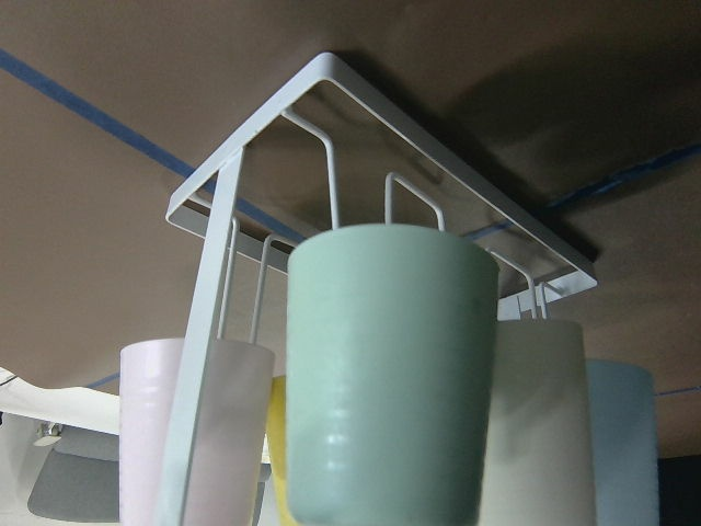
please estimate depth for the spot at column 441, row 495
133 mm

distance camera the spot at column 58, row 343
454 mm

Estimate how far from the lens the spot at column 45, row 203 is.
279 mm

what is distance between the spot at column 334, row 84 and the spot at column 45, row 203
180 mm

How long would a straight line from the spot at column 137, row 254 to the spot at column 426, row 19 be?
231 mm

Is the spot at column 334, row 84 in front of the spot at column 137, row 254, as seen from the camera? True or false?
true

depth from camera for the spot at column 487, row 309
158 mm

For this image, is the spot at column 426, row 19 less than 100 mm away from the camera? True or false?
false

